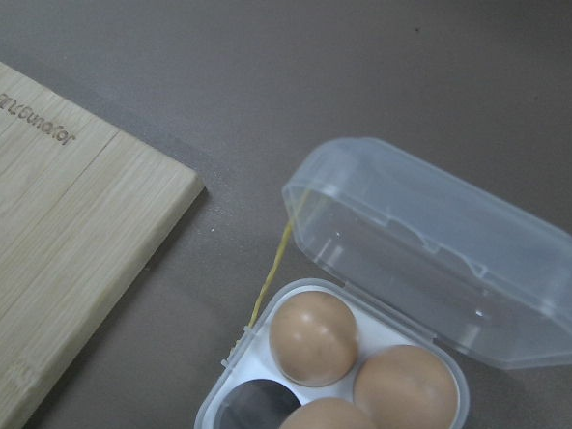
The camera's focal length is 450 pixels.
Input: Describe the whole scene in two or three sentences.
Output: An open, translucent plastic egg holder with brown eggs and an empty slot sits on a dark grey-brown surface. A light wooden board with engraved lettering lies to the left, and a thin yellow strand runs beside the holder.
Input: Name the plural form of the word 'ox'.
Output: Oxen
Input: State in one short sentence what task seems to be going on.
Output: Eggs are apparently being put into or taken out of an open plastic carrier.
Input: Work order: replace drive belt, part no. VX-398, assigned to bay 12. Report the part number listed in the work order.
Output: VX-398
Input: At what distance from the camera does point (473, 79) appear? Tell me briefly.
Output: Estimated at 30.8 cm.
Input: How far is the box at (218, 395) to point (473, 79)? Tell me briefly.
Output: It's about 25.9 cm.
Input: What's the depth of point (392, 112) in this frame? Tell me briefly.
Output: The depth is 30.3 cm.
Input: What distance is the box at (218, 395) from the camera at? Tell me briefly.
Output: Somewhere near 20.8 cm.
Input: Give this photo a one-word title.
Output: Eggs
